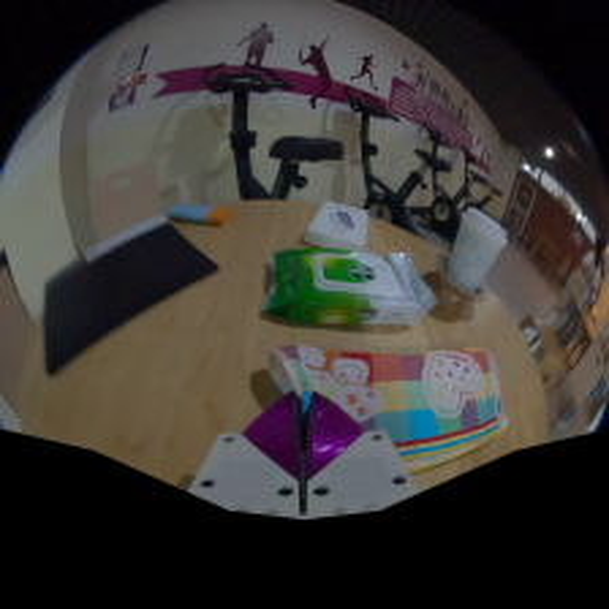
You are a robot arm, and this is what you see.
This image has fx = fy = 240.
Query: Pixel (x=477, y=161) or pixel (x=493, y=210), farther from camera? Answer in a sentence.
Result: Between pixel (x=477, y=161) and pixel (x=493, y=210), the one lying at greater depth is pixel (x=493, y=210).
Query: How far away does pixel (x=354, y=183) sit from the point where this was shot? Answer in a sentence.
Result: Seen from the camera, pixel (x=354, y=183) lies at a depth of 2.28 m.
Query: For this photo, is pixel (x=221, y=333) or pixel (x=493, y=275) closer to the camera? Answer in a sentence.
Result: From the camera's viewpoint, the closer of pixel (x=221, y=333) and pixel (x=493, y=275) is pixel (x=221, y=333).
Query: In this image, is pixel (x=507, y=300) over 4 m away from the camera? True or false?
Result: False.
Query: Can you tell how far pixel (x=316, y=278) is from the camera? Answer in a sentence.
Result: Looking through the camera, pixel (x=316, y=278) is about 0.28 m away.
